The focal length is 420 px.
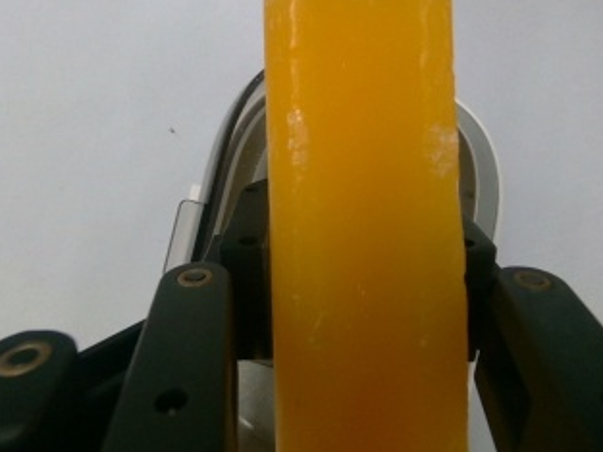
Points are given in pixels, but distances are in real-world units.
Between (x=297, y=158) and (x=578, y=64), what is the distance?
16.6 cm

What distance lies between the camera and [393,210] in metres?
0.07

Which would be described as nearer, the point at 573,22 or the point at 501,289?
the point at 501,289

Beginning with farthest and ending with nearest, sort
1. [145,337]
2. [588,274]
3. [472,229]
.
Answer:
1. [588,274]
2. [472,229]
3. [145,337]

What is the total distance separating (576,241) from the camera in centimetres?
16.7

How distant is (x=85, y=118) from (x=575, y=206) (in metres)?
0.21

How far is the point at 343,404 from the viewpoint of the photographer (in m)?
0.07

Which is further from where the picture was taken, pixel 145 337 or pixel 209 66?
pixel 209 66

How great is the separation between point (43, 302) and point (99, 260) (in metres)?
0.03

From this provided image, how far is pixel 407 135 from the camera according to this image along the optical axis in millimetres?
73

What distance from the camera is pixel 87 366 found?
2.62 inches

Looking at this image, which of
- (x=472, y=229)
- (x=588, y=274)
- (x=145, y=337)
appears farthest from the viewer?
(x=588, y=274)

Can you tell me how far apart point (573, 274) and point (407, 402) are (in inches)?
5.19

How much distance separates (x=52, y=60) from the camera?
181 mm

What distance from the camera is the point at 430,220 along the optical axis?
74 millimetres

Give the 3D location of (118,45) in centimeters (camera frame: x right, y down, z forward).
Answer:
(-7.8, -7.8, 18.1)

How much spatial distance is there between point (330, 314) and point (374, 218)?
1.8cm

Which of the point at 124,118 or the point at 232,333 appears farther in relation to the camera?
the point at 124,118

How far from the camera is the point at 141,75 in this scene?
17.9 cm

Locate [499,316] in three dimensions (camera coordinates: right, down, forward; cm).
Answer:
(3.5, 1.6, 7.3)

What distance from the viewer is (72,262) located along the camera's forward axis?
171 mm

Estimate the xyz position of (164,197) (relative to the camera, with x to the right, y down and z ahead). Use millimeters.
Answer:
(-56, -12, 173)

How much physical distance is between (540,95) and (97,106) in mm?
187
